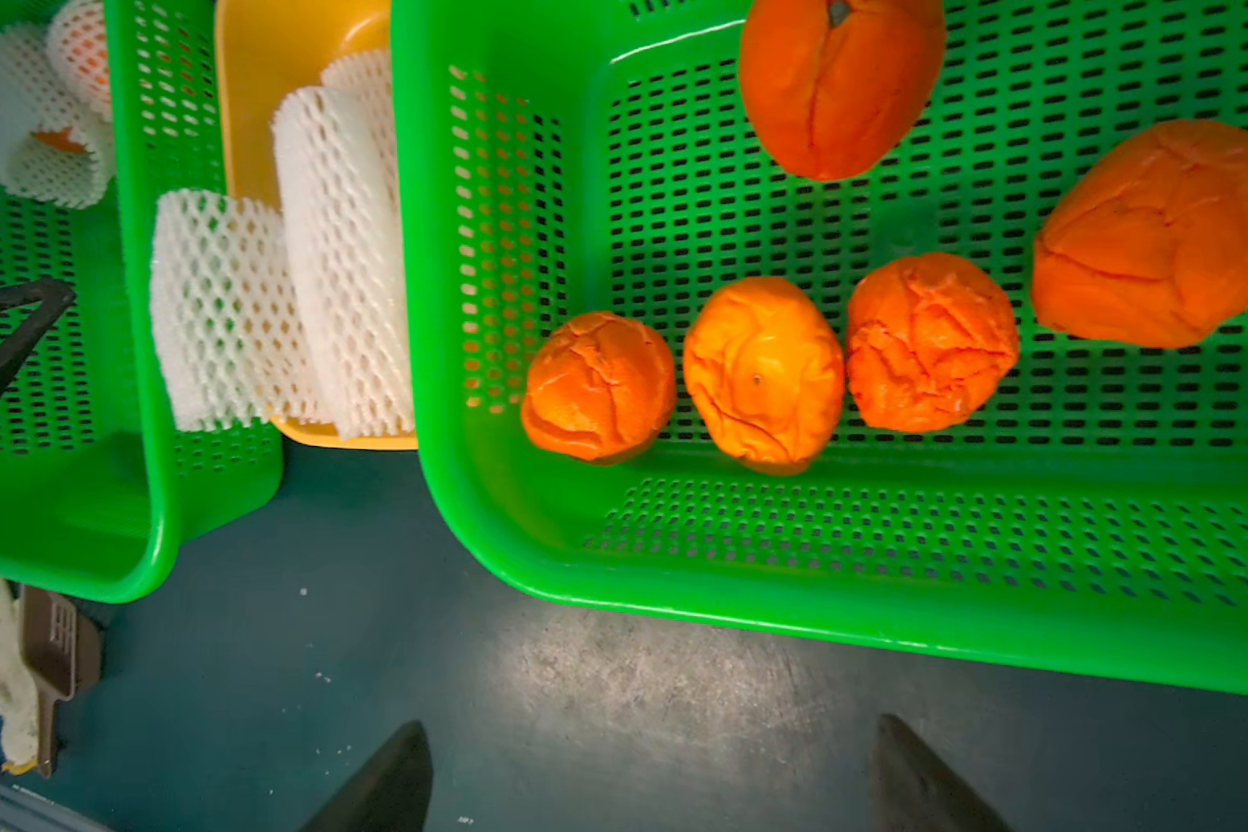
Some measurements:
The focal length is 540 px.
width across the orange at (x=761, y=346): 57 millimetres
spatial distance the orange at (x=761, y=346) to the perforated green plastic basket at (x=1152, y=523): 146 millimetres
